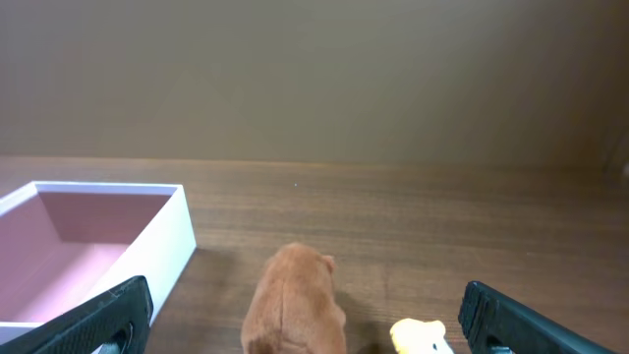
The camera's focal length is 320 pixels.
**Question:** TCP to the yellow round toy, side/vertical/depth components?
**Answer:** 8.1 centimetres right, 14.1 centimetres down, 9.9 centimetres forward

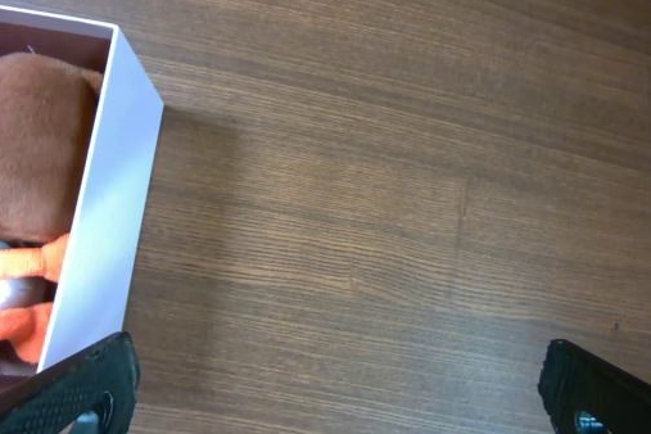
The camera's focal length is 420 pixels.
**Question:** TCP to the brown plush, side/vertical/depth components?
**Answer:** 16.2 centimetres left, 0.5 centimetres up, 11.5 centimetres forward

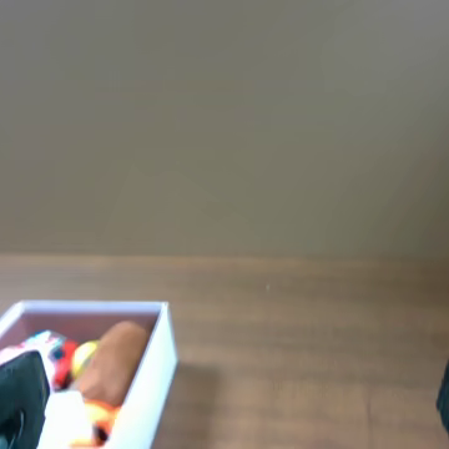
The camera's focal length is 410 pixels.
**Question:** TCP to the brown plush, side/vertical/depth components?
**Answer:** 14.6 centimetres left, 23.4 centimetres down, 22.0 centimetres forward

